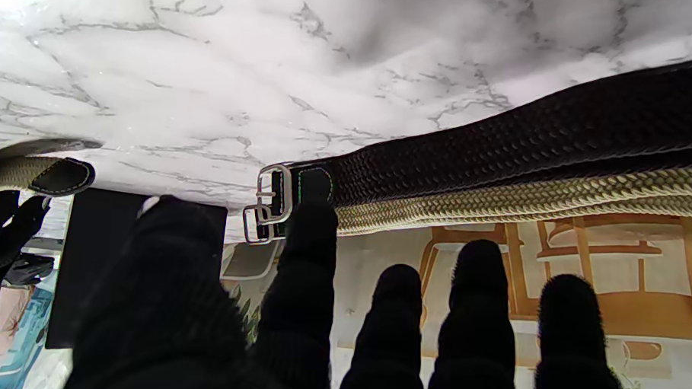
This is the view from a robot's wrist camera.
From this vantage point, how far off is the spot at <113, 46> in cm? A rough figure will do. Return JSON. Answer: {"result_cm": 16}
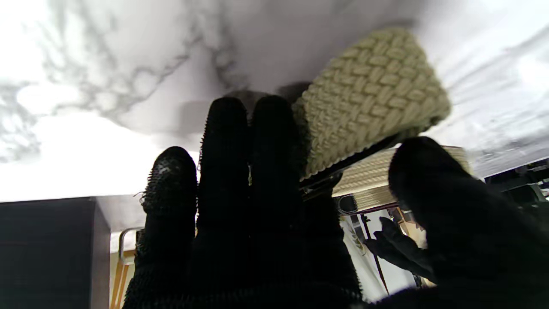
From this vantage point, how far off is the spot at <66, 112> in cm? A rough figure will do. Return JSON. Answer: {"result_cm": 9}
